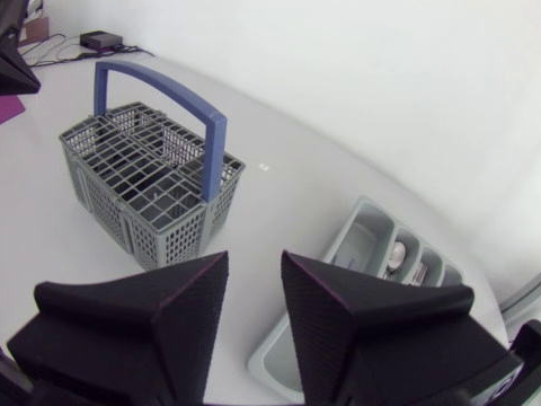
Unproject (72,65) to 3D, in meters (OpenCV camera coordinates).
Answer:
(-0.711, -0.488, 0.619)

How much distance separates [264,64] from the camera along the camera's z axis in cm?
67.7

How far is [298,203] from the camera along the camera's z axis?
18.78 inches

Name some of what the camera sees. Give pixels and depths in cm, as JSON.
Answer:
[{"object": "organizer", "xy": [353, 243], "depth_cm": 44.6}, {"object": "basket", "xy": [150, 181], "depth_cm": 25.4}]

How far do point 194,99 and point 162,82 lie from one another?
3.9 cm

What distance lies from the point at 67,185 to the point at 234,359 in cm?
37.2

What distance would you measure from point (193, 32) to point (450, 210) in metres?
1.011

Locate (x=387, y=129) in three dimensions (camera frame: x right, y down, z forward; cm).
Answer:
(31.5, -19.4, 61.9)

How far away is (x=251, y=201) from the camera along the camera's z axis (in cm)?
44.4

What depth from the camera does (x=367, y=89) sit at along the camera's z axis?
0.586m

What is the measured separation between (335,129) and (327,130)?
2.4 cm

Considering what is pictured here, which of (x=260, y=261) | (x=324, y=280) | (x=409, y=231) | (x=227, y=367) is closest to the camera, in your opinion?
(x=324, y=280)

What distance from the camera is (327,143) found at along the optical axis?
67.9 cm

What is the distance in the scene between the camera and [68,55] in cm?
66.9

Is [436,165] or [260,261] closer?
[260,261]

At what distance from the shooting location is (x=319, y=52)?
1.929 ft

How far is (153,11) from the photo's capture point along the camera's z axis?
71.4 centimetres

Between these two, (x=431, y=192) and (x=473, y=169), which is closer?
(x=473, y=169)
